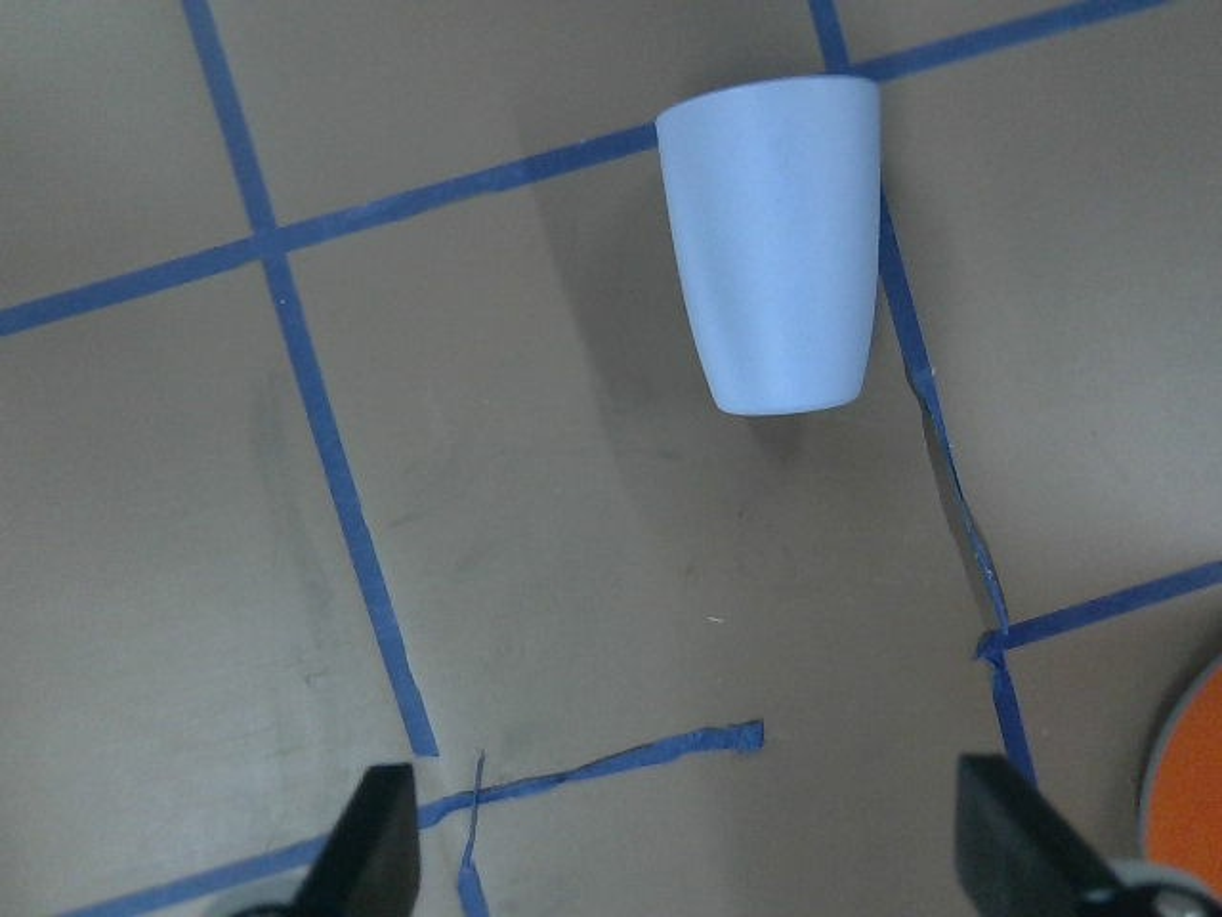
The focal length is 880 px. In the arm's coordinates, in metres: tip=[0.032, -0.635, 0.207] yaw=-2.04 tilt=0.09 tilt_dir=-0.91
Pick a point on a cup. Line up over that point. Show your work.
Cup: at (770, 163)
Going straight down, the gripper lands at: (627, 596)
Gap right in the image: about 0.045 m
Gap up in the image: about 0.154 m
Image right, in the arm's axes = (cos(yaw), sin(yaw)) = (cos(-2.04), sin(-2.04)) = (-0.452, -0.892)
Image up, in the arm's axes = (-sin(yaw), cos(yaw)) = (0.892, -0.452)
Move = gap right * image right + gap up * image up = 0.045 * (-0.452, -0.892) + 0.154 * (0.892, -0.452) = (0.117, -0.110) m
New position = tip + move = (0.032, -0.635) + (0.117, -0.110) = (0.149, -0.745) m
Distance to move = sqrt(0.117^2 + (-0.110)^2) = 0.161 m
Lined up before the move (within 0.02 m)? 0.161 >= 0.02, so no
